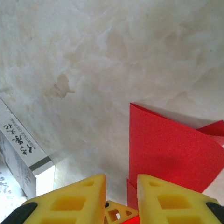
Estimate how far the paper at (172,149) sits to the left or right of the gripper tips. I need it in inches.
The lateral offset of the paper at (172,149) from the gripper fingertips is 1.7 in to the right.
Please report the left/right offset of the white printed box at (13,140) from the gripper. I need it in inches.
To be in line with the white printed box at (13,140), the fingertips should slide 8.5 in to the left.
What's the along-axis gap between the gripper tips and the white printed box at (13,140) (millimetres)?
Looking down the gripper's axis, the fingertips are behind the white printed box at (13,140) by 238 mm.
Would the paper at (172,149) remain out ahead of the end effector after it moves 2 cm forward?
yes
